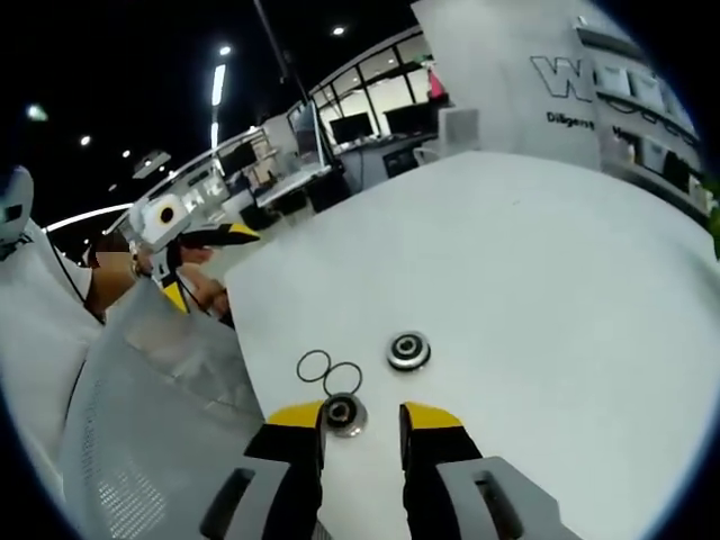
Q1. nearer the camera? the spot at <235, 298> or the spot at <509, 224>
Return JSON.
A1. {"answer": "spot at <509, 224>"}

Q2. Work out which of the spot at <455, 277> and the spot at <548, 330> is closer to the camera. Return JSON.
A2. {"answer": "spot at <548, 330>"}

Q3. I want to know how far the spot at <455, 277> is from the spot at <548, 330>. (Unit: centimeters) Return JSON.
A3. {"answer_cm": 14.5}

